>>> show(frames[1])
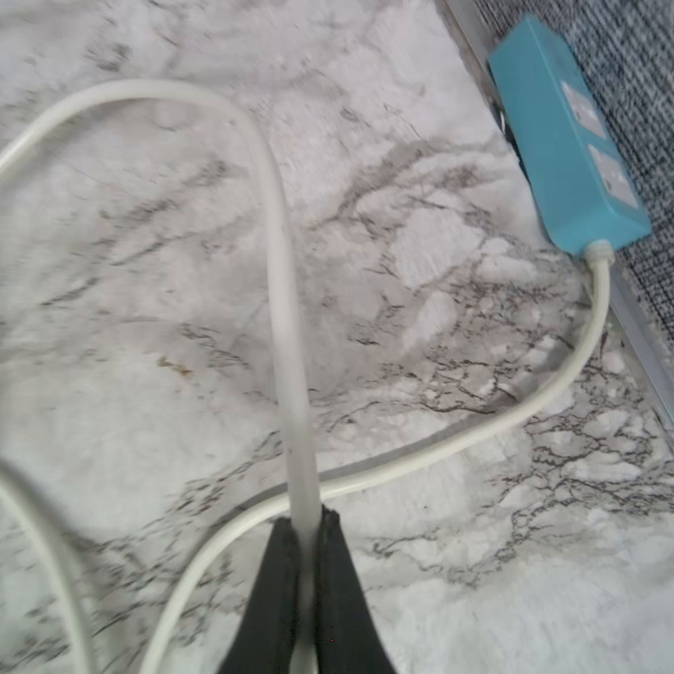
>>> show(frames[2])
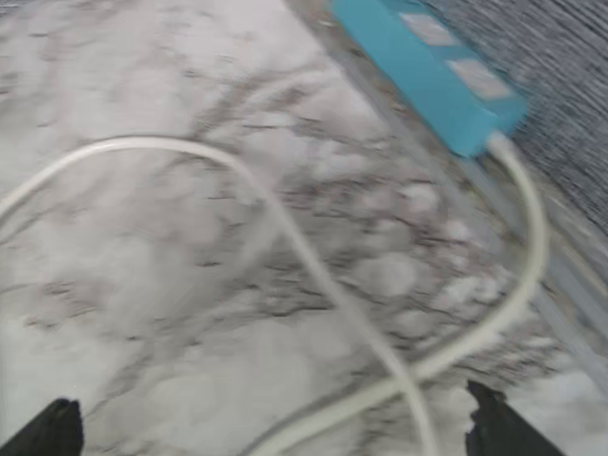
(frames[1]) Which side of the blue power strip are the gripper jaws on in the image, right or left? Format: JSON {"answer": "left"}
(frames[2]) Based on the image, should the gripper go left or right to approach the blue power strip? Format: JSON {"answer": "right"}
